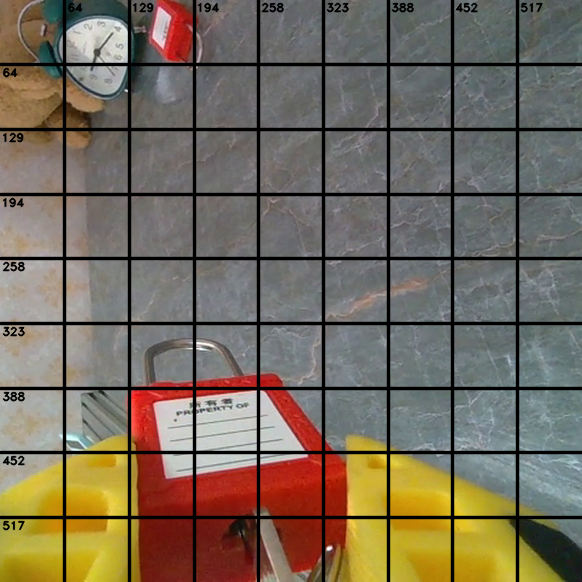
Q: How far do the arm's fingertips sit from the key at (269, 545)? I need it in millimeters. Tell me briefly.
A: Straight-line range from the fingertips to the key at (269, 545): 19 millimeters.
